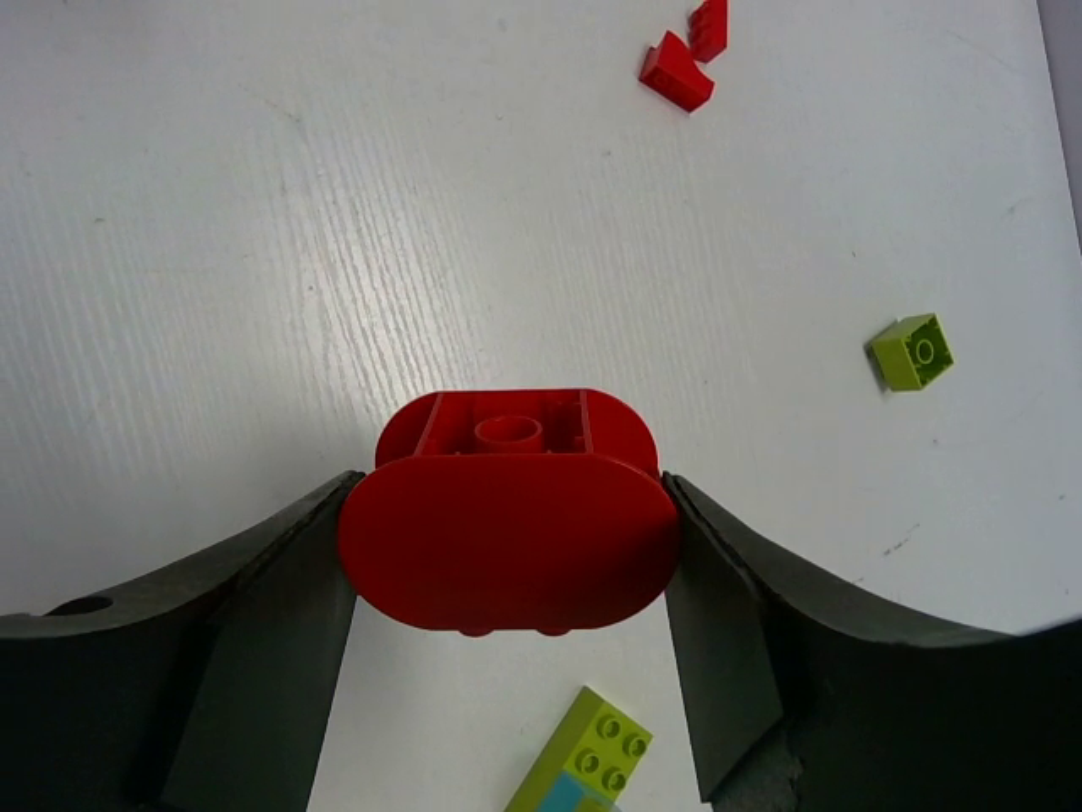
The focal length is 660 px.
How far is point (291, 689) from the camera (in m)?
0.108
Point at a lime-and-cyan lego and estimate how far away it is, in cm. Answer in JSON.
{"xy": [584, 763], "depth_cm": 27.3}
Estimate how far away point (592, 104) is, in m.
0.304
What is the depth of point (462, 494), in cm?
11.5
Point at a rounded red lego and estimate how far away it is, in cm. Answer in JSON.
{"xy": [508, 526], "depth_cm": 11.8}
